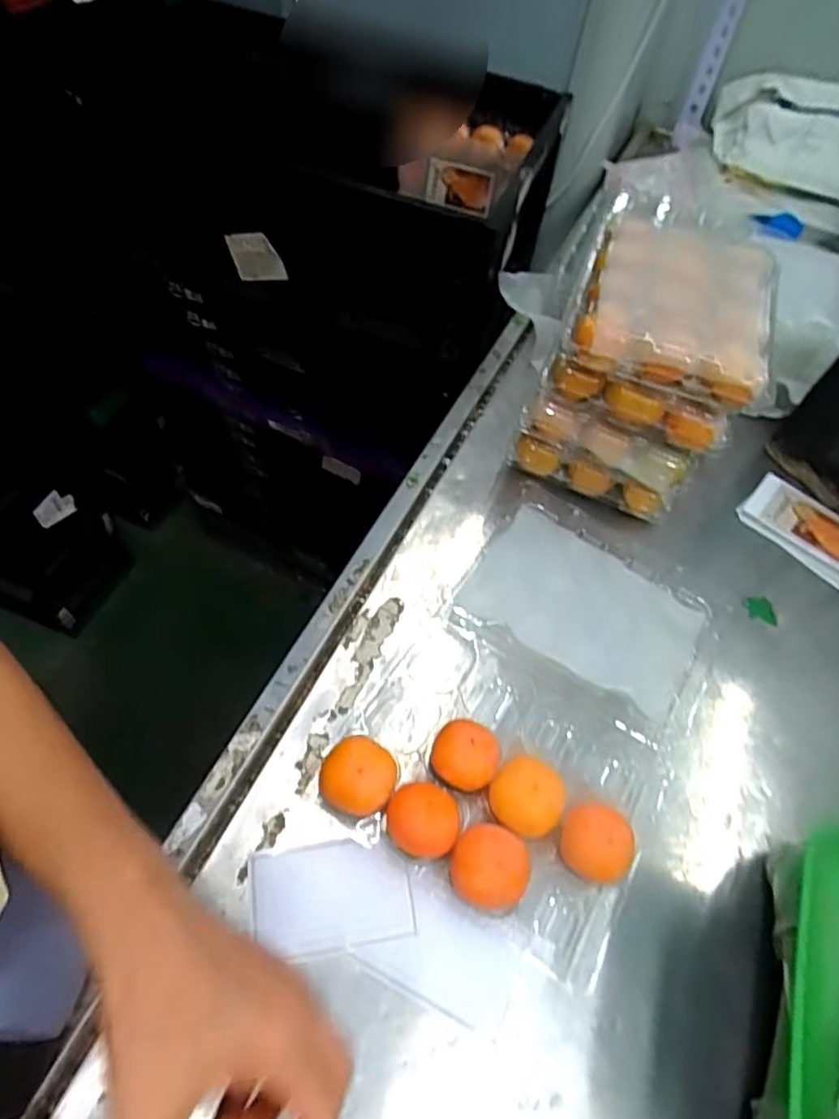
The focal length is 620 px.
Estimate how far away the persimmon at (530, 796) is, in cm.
44.5
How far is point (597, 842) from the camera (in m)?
0.402
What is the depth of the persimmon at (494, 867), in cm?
42.1
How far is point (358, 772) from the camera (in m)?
0.422
